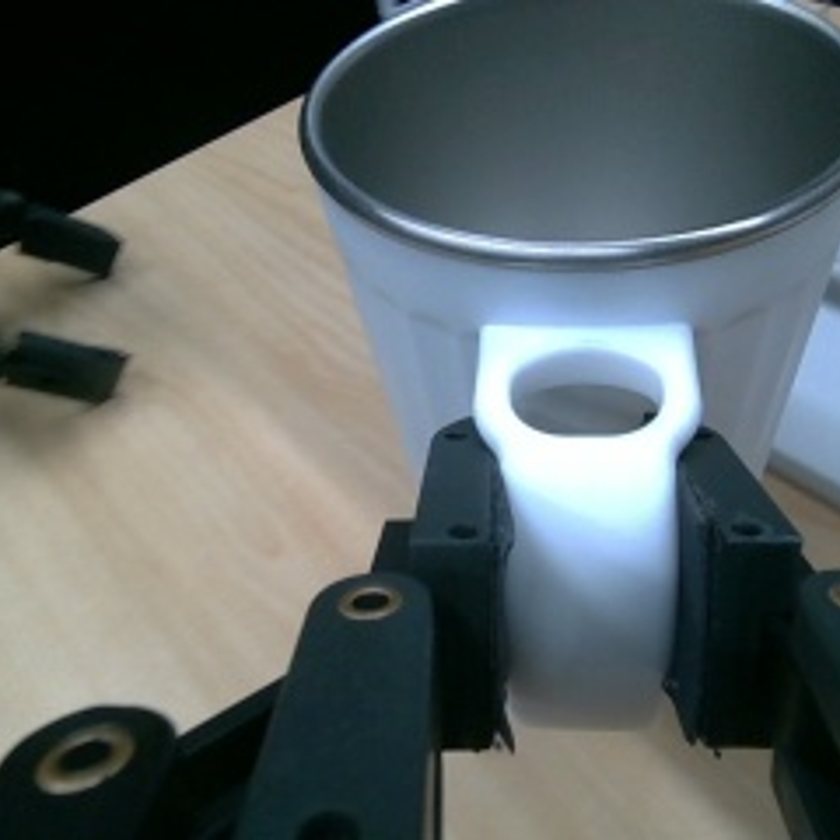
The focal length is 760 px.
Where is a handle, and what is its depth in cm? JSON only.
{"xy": [589, 477], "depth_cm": 8.1}
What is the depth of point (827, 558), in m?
0.234
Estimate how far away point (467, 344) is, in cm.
10.9
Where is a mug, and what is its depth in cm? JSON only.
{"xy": [628, 316], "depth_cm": 9.6}
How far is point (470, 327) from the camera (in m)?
0.104
